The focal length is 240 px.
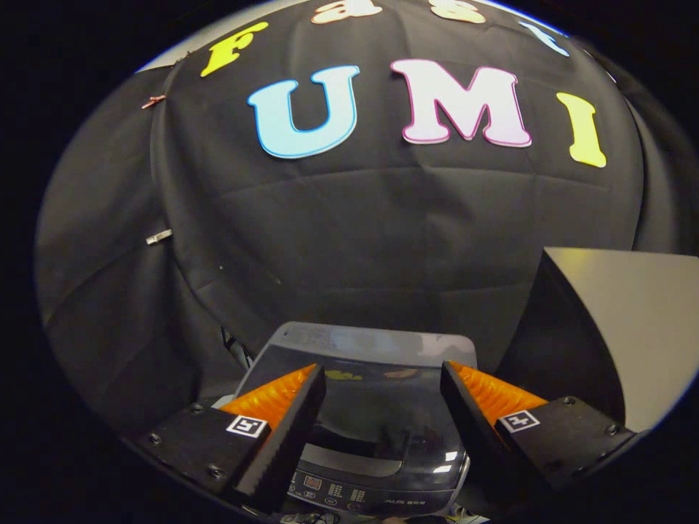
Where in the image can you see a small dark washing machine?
(377, 407)

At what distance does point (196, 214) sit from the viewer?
0.69 metres

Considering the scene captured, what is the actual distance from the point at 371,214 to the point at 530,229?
1.487 feet

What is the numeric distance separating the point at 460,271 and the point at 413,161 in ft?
1.22

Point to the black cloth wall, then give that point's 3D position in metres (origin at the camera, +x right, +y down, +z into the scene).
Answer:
(362, 233), at (0.035, -0.089, 0.637)

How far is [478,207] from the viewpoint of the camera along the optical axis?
1.758 feet

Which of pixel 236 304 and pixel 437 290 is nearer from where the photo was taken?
pixel 437 290

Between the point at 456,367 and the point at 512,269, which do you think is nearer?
the point at 456,367

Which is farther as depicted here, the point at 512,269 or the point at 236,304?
the point at 236,304

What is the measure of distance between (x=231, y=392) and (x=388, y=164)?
1.20 metres

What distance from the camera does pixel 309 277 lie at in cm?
73.9

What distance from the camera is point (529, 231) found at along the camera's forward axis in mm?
525

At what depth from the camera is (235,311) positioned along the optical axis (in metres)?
0.85

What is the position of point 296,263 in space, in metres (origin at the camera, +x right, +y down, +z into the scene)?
(-0.163, 0.005, 0.722)

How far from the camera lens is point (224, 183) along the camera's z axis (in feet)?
2.07

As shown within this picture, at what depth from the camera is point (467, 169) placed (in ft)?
1.63

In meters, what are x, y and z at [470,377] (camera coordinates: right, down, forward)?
(0.067, 0.075, 0.107)

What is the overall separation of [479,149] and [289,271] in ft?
2.21

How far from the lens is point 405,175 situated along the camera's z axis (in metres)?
0.54

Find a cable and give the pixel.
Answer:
(235, 349)
